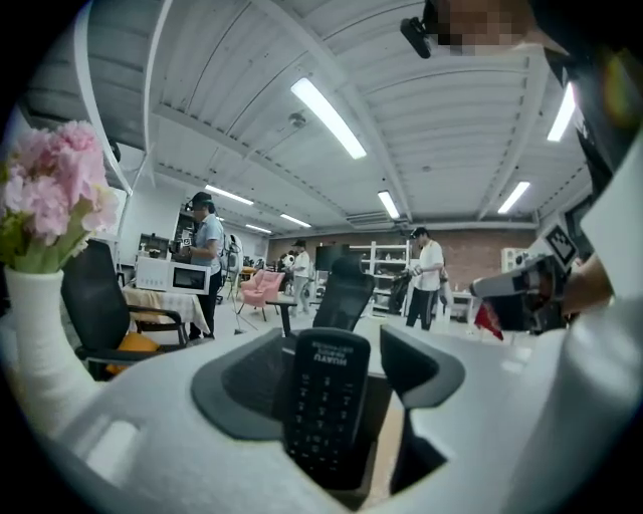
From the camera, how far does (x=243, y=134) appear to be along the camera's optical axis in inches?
71.11

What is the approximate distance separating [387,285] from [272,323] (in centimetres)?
327.9

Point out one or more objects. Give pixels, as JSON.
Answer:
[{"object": "remote", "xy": [327, 402]}]

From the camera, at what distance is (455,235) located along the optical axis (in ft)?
11.980

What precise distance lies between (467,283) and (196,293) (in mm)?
5419

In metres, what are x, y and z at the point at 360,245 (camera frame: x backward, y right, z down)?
(-4.974, 0.990, -0.313)

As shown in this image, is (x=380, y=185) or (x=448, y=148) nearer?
(x=448, y=148)

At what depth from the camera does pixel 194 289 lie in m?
1.014

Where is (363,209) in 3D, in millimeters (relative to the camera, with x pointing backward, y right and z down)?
(-4353, 974, -1355)

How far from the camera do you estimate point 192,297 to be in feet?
3.217

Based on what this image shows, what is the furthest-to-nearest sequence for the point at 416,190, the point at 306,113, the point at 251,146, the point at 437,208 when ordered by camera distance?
1. the point at 437,208
2. the point at 416,190
3. the point at 251,146
4. the point at 306,113

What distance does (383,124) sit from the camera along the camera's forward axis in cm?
157.7

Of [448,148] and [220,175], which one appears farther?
[220,175]

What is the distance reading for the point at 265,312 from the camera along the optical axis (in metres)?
2.812

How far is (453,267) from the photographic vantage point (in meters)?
3.570

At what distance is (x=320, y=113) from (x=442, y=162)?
2118 millimetres

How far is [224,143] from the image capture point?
5.803 feet

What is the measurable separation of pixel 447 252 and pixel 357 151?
381.5 centimetres
